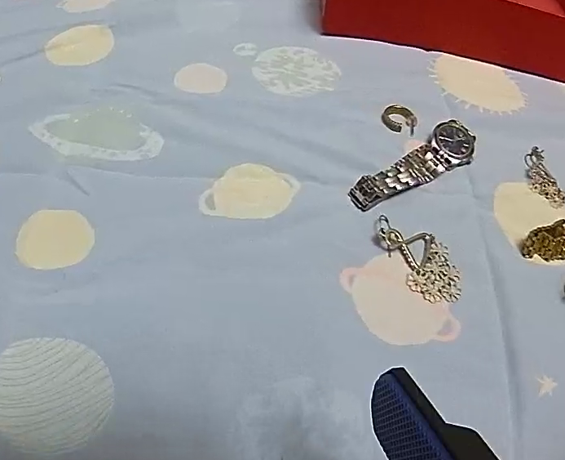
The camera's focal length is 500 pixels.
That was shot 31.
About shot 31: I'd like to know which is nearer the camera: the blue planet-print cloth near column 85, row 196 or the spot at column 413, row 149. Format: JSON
{"estimate": "blue planet-print cloth near column 85, row 196"}
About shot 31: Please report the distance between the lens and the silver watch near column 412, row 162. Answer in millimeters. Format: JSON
{"estimate_mm": 246}
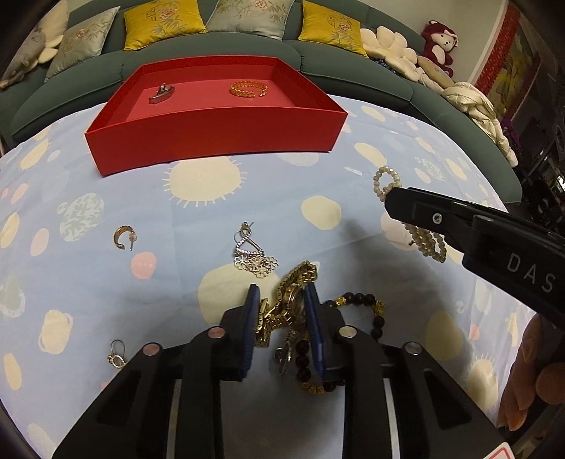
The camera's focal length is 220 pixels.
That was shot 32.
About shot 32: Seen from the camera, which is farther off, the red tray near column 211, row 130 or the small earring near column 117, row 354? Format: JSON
{"estimate": "red tray"}
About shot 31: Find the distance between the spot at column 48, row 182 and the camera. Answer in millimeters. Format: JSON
{"estimate_mm": 218}
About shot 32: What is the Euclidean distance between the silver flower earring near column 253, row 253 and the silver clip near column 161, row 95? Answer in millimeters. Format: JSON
{"estimate_mm": 273}
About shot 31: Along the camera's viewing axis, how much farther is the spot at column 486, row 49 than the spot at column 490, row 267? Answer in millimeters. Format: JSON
{"estimate_mm": 88}
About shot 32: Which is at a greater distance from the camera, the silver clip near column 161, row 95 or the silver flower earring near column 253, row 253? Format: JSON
{"estimate": "silver clip"}
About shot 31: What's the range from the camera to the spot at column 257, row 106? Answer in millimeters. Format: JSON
{"estimate_mm": 261}
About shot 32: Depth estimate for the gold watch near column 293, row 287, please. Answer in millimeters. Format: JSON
{"estimate_mm": 126}
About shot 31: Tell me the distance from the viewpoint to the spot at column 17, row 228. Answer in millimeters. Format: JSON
{"estimate_mm": 201}
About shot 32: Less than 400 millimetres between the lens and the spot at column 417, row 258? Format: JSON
{"estimate": true}
